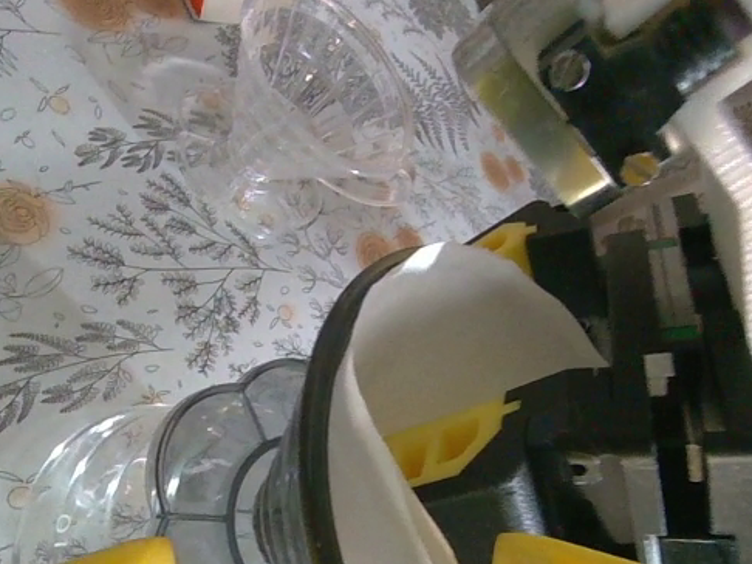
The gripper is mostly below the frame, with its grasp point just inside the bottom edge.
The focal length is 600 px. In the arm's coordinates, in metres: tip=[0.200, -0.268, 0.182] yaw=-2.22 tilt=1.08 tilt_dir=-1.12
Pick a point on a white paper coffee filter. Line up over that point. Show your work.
White paper coffee filter: pixel (481, 326)
Spot straight below the gripper: (335, 562)
Offset right in the image ≈ 0.048 m
Offset up in the image ≈ 0.057 m
Image right, in the arm's axes = (cos(yaw), sin(yaw)) = (cos(-2.22), sin(-2.22)) = (-0.605, -0.797)
Image up, in the arm's axes = (-sin(yaw), cos(yaw)) = (0.797, -0.605)
Move = offset right × image right + offset up × image up = 0.048 × (-0.605, -0.797) + 0.057 × (0.797, -0.605) = (0.016, -0.073) m
Target = tip + move = (0.200, -0.268) + (0.016, -0.073) = (0.216, -0.341) m
Length of the move = √(0.016² + (-0.073)²) = 0.075 m
Lined up already (within 0.02 m)? 0.075 ≥ 0.02, so no
